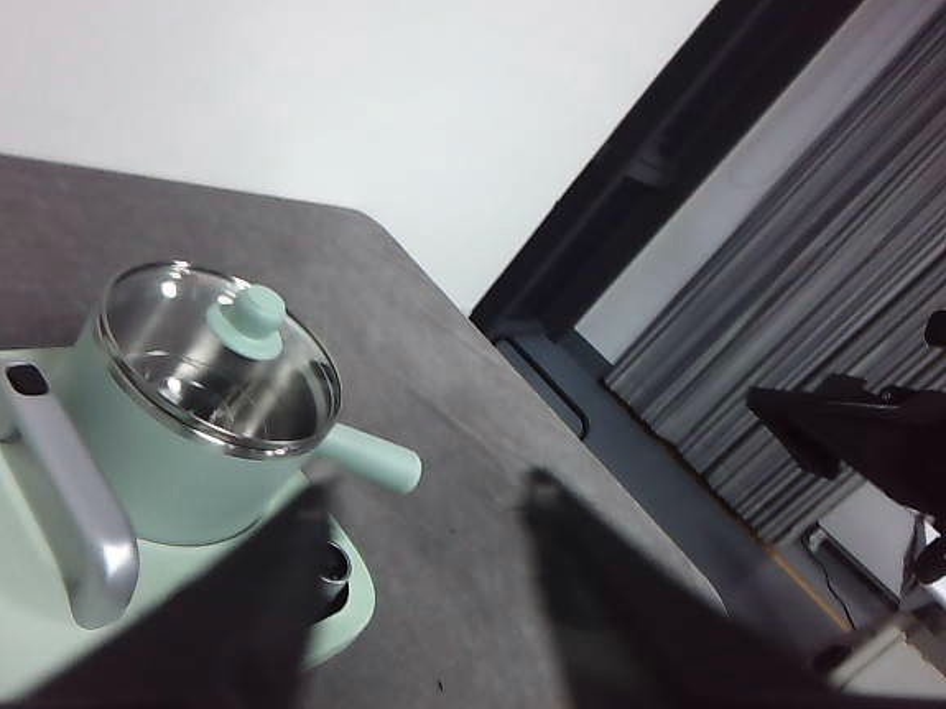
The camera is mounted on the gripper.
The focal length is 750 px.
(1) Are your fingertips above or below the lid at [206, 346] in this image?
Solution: below
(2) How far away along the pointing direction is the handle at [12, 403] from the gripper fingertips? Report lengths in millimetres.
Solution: 217
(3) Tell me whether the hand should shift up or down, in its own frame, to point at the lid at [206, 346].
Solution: down
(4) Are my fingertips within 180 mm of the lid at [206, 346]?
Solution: no
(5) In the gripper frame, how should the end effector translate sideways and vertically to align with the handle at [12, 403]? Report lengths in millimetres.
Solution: left by 202; down by 95
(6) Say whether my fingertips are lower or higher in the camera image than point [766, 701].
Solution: higher
